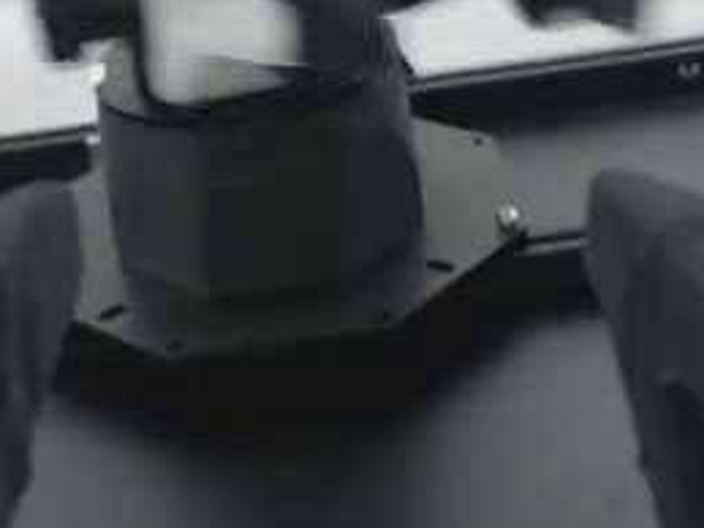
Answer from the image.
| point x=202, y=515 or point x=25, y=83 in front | Point x=202, y=515 |
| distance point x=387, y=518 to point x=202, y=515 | 6.2 centimetres |
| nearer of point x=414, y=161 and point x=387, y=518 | Point x=387, y=518 |
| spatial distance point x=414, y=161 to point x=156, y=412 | 14.7 centimetres |
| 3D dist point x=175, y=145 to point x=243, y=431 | 10.6 centimetres |
